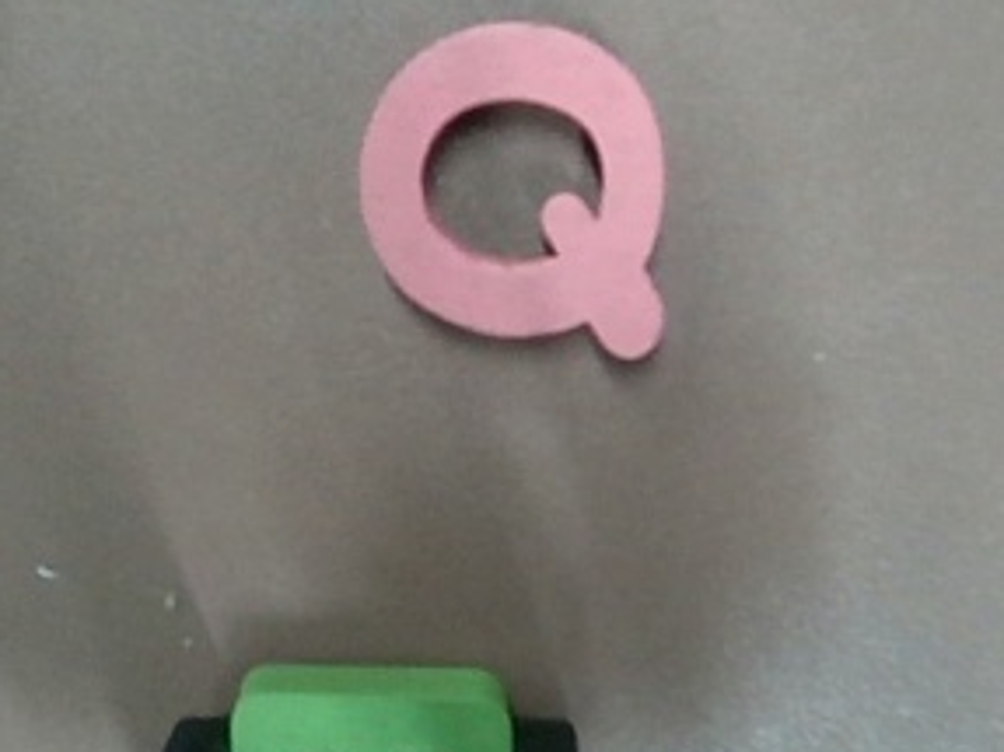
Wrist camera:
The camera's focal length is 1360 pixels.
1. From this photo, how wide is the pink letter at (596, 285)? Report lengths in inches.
1.2 inches
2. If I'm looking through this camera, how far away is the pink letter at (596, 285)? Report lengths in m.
0.143 metres
